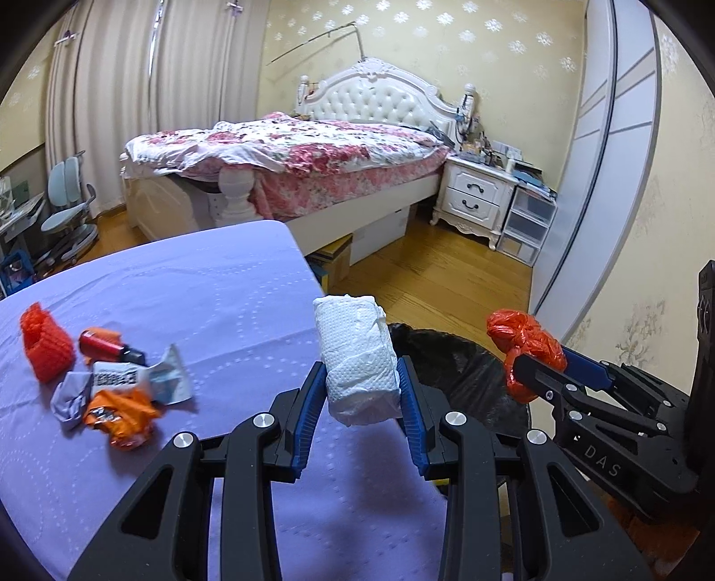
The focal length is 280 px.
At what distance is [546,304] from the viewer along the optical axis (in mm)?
1081

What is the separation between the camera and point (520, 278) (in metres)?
1.554

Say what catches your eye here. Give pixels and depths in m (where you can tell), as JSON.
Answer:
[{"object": "table", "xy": [215, 277], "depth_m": 0.275}, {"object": "orange wrapper", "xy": [121, 420]}, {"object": "red foam net", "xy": [45, 344]}, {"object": "crumpled printed packet", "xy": [139, 380], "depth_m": 0.141}]

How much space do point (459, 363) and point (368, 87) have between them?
8.480 feet

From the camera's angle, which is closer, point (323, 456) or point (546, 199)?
point (323, 456)

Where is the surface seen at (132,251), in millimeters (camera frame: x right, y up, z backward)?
(-346, 76, -307)

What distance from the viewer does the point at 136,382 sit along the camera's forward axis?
14.0 centimetres

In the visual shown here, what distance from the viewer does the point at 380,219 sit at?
1394 millimetres

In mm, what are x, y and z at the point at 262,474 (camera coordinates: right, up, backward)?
(-24, -43, -55)

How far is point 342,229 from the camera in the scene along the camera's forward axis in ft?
3.647

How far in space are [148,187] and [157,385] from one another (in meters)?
1.532

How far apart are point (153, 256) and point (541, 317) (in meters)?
1.378

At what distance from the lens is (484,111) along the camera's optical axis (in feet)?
5.401

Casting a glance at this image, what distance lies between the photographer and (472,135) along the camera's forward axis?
1.783 m

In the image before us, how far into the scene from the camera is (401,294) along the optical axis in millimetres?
1276

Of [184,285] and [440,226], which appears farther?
[440,226]

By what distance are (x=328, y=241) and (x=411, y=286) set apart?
0.495 metres
